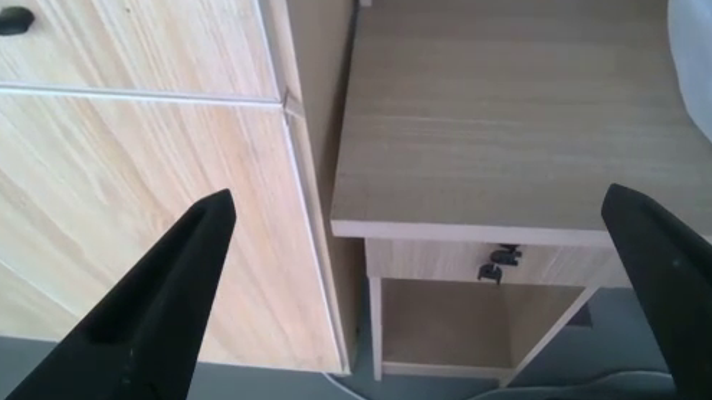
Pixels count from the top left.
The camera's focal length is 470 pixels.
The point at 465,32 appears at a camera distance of 0.596 m.
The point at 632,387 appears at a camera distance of 1.029 m.
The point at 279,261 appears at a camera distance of 0.584 m.
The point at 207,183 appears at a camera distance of 0.467 m.
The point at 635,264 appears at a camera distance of 0.112 m.
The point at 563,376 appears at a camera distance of 1.045 m.
